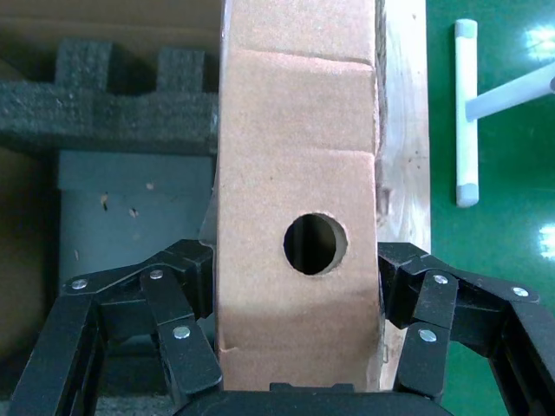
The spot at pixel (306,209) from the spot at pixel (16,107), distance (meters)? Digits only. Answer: 0.294
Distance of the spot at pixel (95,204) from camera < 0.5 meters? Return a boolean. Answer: True
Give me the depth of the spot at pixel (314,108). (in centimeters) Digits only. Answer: 12.1
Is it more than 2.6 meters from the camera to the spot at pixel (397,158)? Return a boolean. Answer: False
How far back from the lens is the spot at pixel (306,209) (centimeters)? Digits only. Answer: 11.9
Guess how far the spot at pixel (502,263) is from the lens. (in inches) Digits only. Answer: 46.8
